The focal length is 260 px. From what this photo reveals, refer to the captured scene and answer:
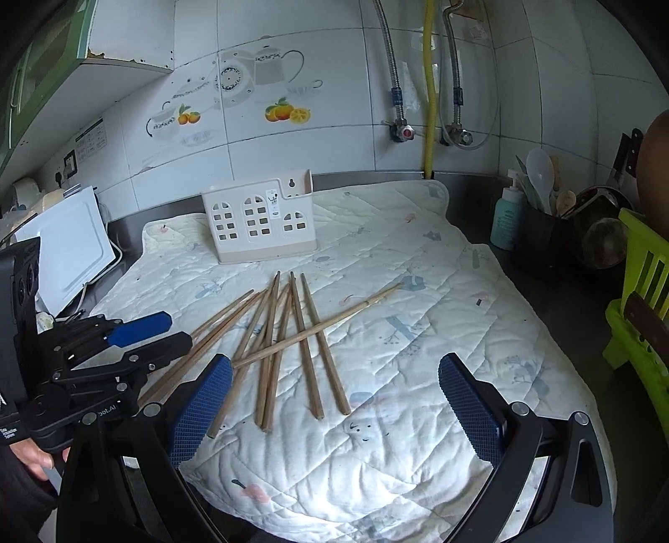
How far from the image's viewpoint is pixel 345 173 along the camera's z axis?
534 millimetres

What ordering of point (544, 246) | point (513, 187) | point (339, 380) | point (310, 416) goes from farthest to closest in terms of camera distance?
point (513, 187) → point (544, 246) → point (339, 380) → point (310, 416)

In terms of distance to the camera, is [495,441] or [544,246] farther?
[544,246]

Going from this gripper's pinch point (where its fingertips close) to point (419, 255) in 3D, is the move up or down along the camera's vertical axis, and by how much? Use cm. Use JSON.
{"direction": "up", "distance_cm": 8.4}

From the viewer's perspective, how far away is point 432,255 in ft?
1.332

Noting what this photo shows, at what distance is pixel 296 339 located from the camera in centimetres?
26.7

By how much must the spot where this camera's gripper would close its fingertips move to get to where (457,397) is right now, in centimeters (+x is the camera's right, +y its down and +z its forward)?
(4.8, 0.8, -4.2)

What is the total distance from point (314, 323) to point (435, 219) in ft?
1.323

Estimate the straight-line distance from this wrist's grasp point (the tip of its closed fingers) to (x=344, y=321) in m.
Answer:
0.168

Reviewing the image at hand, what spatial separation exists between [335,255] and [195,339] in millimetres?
262

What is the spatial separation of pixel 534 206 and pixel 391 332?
0.357 m

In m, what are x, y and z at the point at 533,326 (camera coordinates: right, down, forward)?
(0.246, 0.052, 0.244)

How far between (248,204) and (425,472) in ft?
1.398

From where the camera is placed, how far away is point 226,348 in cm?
27.3

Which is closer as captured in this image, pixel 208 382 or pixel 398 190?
pixel 208 382

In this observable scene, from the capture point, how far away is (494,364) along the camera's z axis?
0.215 meters

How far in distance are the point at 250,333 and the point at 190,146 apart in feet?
1.666

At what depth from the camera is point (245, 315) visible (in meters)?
0.321

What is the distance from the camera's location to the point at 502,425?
5.6cm

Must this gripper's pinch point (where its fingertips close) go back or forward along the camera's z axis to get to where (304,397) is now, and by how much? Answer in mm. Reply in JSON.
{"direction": "forward", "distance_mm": 87}

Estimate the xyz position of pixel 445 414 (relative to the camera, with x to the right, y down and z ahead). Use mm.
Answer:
(94, 109, 180)

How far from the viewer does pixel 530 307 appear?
0.275 metres

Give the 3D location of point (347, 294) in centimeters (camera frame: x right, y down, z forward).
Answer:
(1.9, 1.4, 34.1)

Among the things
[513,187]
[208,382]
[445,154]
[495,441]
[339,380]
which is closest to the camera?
[495,441]

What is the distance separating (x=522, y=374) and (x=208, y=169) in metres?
0.700

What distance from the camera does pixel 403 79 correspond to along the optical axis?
415 mm
